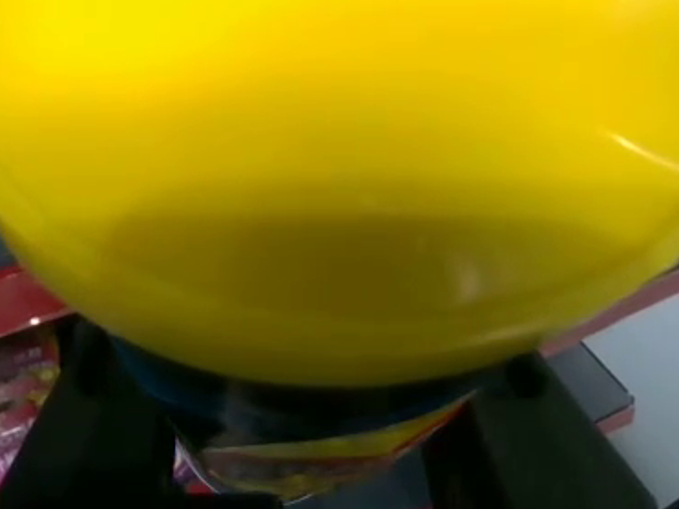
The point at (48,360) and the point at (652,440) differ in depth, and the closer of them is the point at (48,360).
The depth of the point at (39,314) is 33.0 cm.
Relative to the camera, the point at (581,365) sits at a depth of 130.4 cm.
